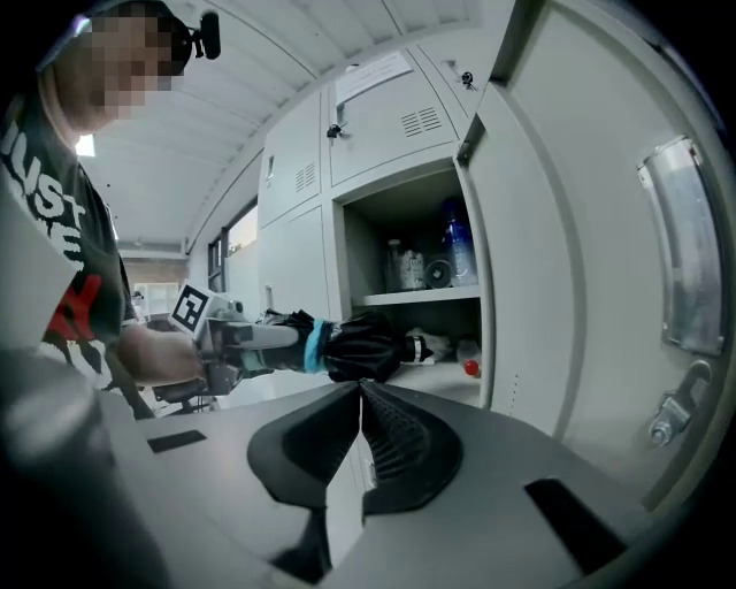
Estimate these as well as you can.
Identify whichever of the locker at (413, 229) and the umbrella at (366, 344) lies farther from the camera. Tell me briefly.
Probably the locker.
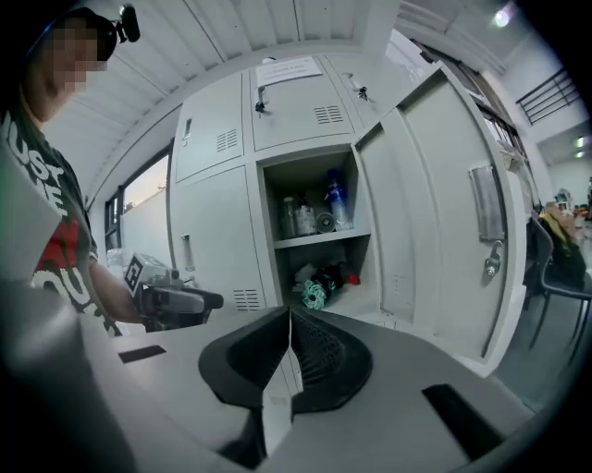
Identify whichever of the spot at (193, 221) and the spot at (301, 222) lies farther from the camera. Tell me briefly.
Probably the spot at (301, 222).
